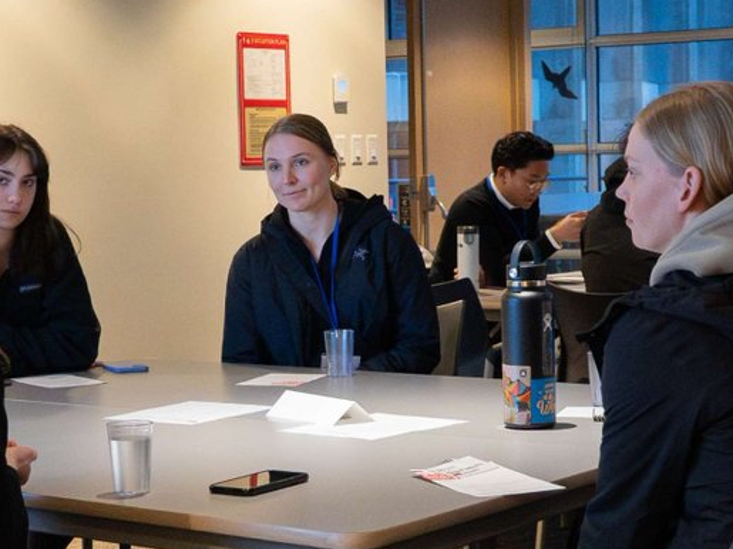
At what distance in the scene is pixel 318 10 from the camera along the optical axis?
793 cm

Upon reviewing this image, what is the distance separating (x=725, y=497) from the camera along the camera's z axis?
79.2 inches

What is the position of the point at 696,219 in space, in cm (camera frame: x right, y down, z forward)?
(44, -7, 214)

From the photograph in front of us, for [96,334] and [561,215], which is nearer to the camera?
[96,334]

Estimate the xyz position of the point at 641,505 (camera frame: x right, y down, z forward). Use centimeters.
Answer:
(35, 29, 205)

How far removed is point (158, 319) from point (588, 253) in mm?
2642

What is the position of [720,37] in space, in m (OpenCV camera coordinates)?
(2.21, -1.48, 10.14)

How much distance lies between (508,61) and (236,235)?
2.87 meters

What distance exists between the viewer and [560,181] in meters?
10.9

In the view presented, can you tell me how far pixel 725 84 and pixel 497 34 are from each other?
24.4 ft

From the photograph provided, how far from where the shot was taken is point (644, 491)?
6.70 ft

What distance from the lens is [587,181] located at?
35.4 ft

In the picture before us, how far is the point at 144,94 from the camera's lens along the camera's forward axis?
7127mm

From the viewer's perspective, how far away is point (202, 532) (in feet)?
7.89

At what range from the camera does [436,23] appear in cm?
916

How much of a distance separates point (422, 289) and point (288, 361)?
408mm

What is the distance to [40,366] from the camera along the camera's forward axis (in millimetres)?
4266

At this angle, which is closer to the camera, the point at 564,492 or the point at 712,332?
the point at 712,332

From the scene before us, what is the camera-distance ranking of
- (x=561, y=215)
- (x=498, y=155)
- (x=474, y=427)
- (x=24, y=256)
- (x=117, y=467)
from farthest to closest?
(x=561, y=215), (x=498, y=155), (x=24, y=256), (x=474, y=427), (x=117, y=467)

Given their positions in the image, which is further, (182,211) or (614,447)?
(182,211)

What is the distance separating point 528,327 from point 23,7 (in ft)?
13.2

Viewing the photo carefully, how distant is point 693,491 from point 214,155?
5.61 metres

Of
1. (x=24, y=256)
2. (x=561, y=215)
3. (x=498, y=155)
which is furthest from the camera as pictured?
(x=561, y=215)
